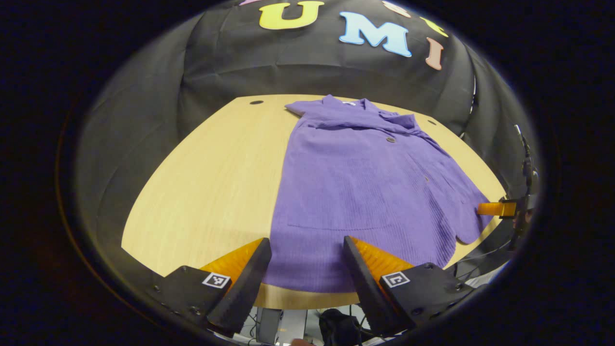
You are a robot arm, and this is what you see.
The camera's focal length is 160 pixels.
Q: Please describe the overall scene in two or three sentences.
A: A purple garment lies spread across a light wooden surface, with its sleeves partly folded over it. Behind the surface is a dark covering decorated with colourful letters. Two gripper fingers with orange pads and black-and-white square markers extend into view from the bottom, and another orange and black device is visible at the right.
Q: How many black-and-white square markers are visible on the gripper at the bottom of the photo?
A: There are two black-and-white square markers visible on the gripper.
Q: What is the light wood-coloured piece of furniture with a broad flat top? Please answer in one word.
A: Table
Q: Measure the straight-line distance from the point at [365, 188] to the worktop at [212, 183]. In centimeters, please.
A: 24.1 cm
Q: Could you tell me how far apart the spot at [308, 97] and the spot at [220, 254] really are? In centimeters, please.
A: 75.0 cm
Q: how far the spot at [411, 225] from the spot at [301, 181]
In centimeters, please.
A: 17.4 cm
